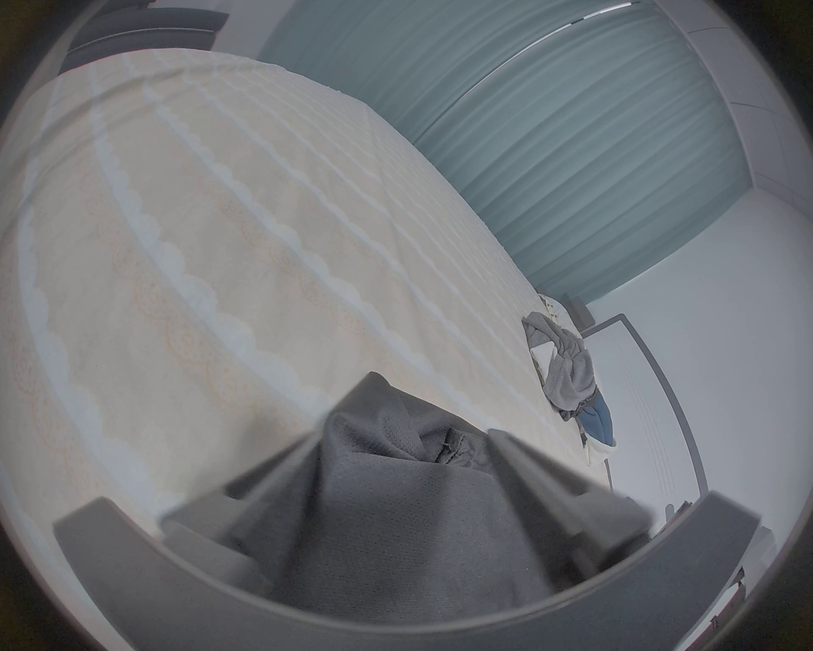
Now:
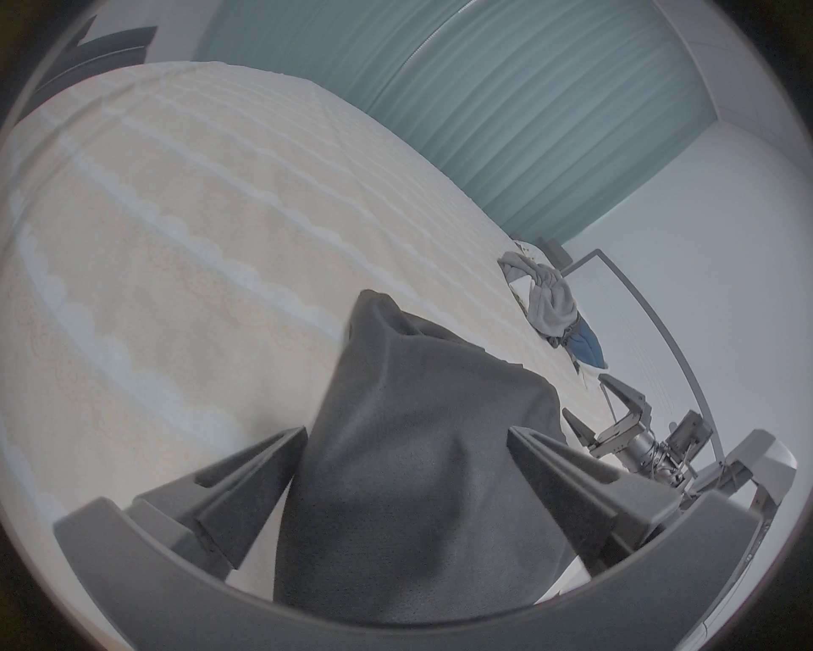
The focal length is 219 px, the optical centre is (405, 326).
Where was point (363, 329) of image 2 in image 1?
[362, 427]
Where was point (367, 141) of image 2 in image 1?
[410, 176]
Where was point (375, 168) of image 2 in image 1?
[414, 208]
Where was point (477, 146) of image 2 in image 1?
[517, 195]
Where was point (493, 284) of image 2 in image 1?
[514, 350]
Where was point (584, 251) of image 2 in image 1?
[608, 314]
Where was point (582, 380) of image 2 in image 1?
[587, 454]
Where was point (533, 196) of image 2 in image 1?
[565, 252]
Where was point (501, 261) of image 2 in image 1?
[525, 321]
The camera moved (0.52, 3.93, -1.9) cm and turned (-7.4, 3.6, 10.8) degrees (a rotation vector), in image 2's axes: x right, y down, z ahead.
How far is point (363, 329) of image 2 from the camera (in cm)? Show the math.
In image 1: (362, 427)
Lens distortion: small
With the camera's turn undone = (362, 427) rotated by (7.4, -3.6, -10.8) degrees = (367, 403)
Parallax in y = 403 - 329 = 74 px
Pixels from centre = 403 - 326 = 77 px
Depth = (focal length * move down - pixels from centre * move ahead) / parallax = (219 * 3.93 - 77 * (-1.9)) / 74 = (860.67 - (-146.3)) / 74 = 1006.97 / 74 = 13.6 cm
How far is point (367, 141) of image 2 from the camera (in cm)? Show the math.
In image 1: (410, 176)
Lens distortion: too large to triangulate
Depth by eye ≈ 43.0 cm
